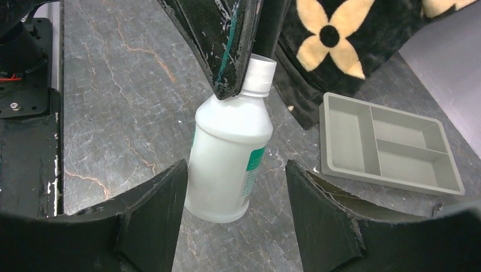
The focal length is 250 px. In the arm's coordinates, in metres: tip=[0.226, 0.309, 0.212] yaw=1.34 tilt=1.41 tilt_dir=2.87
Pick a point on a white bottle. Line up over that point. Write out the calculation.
White bottle: pixel (232, 134)
Going straight down, the gripper lands at: (236, 164)
Gap right in the image ≈ -0.008 m
Gap up in the image ≈ 0.003 m
Image right, in the arm's axes = (cos(yaw), sin(yaw)) = (cos(1.34), sin(1.34)) = (0.229, 0.973)
Image up, in the arm's axes = (-sin(yaw), cos(yaw)) = (-0.973, 0.229)
Move = gap right × image right + gap up × image up = -0.008 × (0.229, 0.973) + 0.003 × (-0.973, 0.229) = (-0.005, -0.007) m
Goal = tip + move = (0.226, 0.309) + (-0.005, -0.007) = (0.221, 0.302) m
Length of the move = √((-0.005)² + (-0.007)²) = 0.009 m
Already lined up (within 0.02 m)? 0.009 < 0.02, so yes
